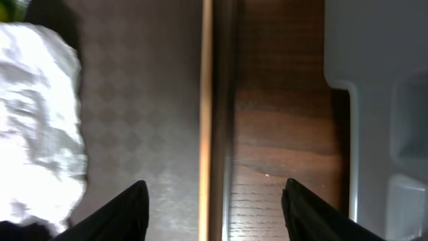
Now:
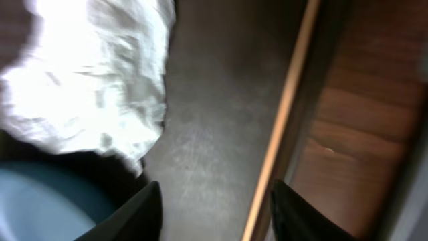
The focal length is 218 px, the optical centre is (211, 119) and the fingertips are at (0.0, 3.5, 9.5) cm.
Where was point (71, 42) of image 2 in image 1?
out of view
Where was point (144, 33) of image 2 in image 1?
[44, 85]
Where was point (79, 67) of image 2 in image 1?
out of view
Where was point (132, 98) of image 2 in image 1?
[38, 153]
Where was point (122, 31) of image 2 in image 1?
[14, 85]
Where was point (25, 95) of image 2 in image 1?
out of view
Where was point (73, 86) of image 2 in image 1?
out of view
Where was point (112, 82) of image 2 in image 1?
[11, 139]
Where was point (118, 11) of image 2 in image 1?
[2, 66]
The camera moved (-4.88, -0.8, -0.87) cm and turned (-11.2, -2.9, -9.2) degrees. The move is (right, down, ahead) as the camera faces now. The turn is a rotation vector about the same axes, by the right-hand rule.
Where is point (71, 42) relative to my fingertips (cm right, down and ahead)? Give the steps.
In image 1: out of view, so can't triangulate
Estimated depth: about 12.9 cm
Right of the camera = (x - centre x) * depth / focal length = (71 - 211) * 12.9 / 218 = -8.3 cm
Down from the camera = (y - centre y) * depth / focal length = (42 - 119) * 12.9 / 218 = -4.6 cm
From the fingertips = (right, down, depth) - fingertips = (-8.3, -4.6, 12.9) - (0.0, 3.5, 9.5) = (-8.3, -8.1, 3.4) cm
If I closed now, would that point be between the fingertips? no
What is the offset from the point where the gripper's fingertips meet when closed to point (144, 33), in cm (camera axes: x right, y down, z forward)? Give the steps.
In image 1: (44, 85)
Lens distortion: small
Corrected for the turn = (44, 85) rotated by (11.2, 2.9, 9.2) degrees = (62, 15)
Disparity in x = 62 - 144 = -82 px
Pixels from centre = 62 - 211 = -149 px
Depth = (focal length * move right - pixels from centre * move ahead) / disparity = (218 * (-4.88) - (-149) * (-0.87)) / (-82) = (-1063.84 - 129.63) / (-82) = -1193.47 / (-82) = 14.6 cm
Right of the camera = (x - centre x) * depth / focal length = (144 - 211) * 14.6 / 218 = -4.5 cm
Down from the camera = (y - centre y) * depth / focal length = (33 - 119) * 14.6 / 218 = -5.8 cm
From the fingertips = (right, down, depth) - fingertips = (-4.5, -5.8, 14.6) - (0.0, 3.5, 9.5) = (-4.5, -9.3, 5.1) cm
If I closed now, would that point be between the fingertips? no
